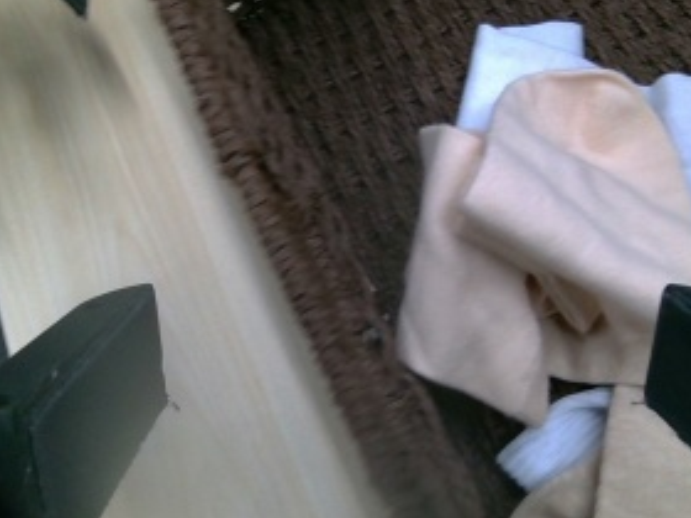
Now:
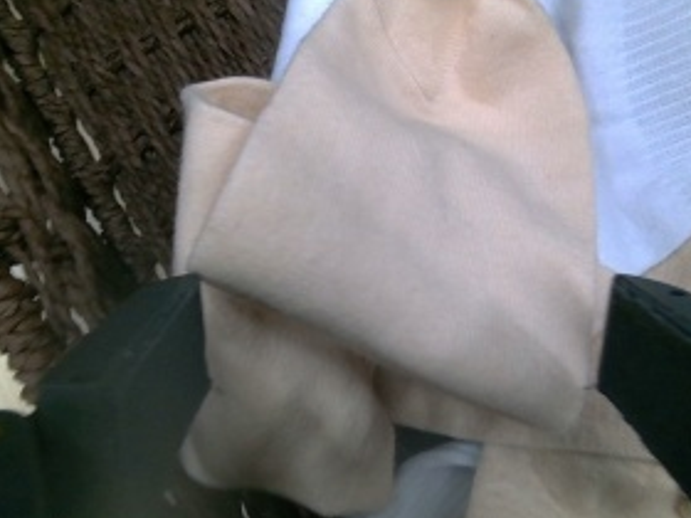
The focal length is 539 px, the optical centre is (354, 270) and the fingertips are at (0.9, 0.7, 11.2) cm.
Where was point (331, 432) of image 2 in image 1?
[512, 350]
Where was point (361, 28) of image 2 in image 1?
[523, 102]
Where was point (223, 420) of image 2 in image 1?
[443, 327]
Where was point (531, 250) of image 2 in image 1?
[657, 226]
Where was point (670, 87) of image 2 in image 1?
out of view
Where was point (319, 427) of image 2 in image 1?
[504, 346]
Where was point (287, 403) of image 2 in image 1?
[484, 325]
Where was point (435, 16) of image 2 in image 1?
[567, 98]
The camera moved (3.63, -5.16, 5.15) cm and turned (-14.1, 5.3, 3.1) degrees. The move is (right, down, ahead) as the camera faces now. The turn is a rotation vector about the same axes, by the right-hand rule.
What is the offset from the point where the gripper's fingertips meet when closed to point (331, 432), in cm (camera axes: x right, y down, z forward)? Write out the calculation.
In image 1: (512, 350)
Lens distortion: small
With the camera's turn undone = (512, 350) rotated by (14.1, -5.3, -3.1) degrees = (459, 209)
Shift in y = 209 − 432 = -223 px
Pixels from centre = 209 − 270 = -61 px
Depth = (focal length × move down − pixels from centre × move ahead) / shift = (539 × (-5.16) − (-61) × 5.15) / (-223) = (-2781.24 − (-314.15)) / (-223) = -2467.09 / (-223) = 11.1 cm
Right of the camera = (x − centre x) × depth / focal length = (331 − 354) × 11.1 / 539 = -0.5 cm
Down from the camera = (y − centre y) × depth / focal length = (432 − 270) × 11.1 / 539 = 3.3 cm
Offset = (right, down, depth) − fingertips = (-0.5, 3.3, 11.1) − (0.9, 0.7, 11.2) = (-1.4, 2.6, -0.1) cm
Is that point where the fingertips would close? no
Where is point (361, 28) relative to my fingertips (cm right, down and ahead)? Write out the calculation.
In image 1: (523, 102)
Lens distortion: small
With the camera's turn undone = (523, 102) rotated by (14.1, -5.3, -3.1) degrees = (472, -61)
Shift in x = 472 − 361 = 111 px
Pixels from centre = 472 − 354 = 118 px
Depth = (focal length × move right − pixels from centre × move ahead) / shift = (539 × 3.63 − 118 × 5.15) / 111 = (1956.57 − 607.7) / 111 = 1348.87 / 111 = 12.2 cm
Right of the camera = (x − centre x) × depth / focal length = (361 − 354) × 12.2 / 539 = 0.2 cm
Down from the camera = (y − centre y) × depth / focal length = (28 − 270) × 12.2 / 539 = -5.5 cm
Offset = (right, down, depth) − fingertips = (0.2, -5.5, 12.2) − (0.9, 0.7, 11.2) = (-0.7, -6.2, 1.0) cm
Is that point where the fingertips would close? no
